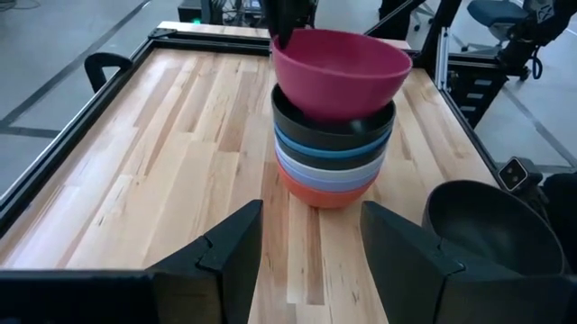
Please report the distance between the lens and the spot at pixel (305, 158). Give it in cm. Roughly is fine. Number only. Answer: 34
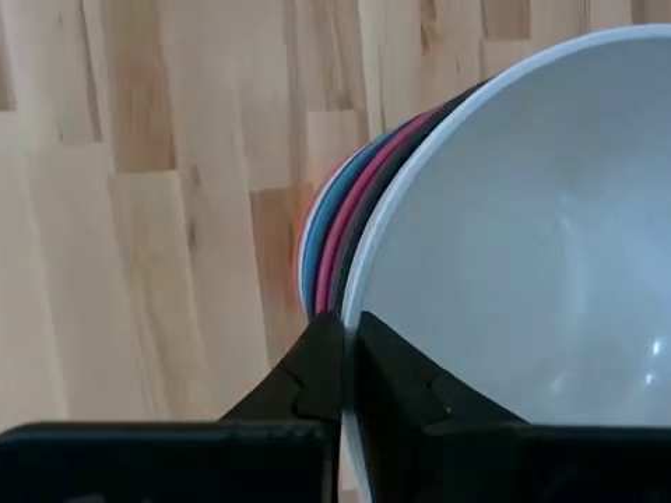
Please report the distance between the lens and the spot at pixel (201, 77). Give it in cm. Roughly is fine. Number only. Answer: 29
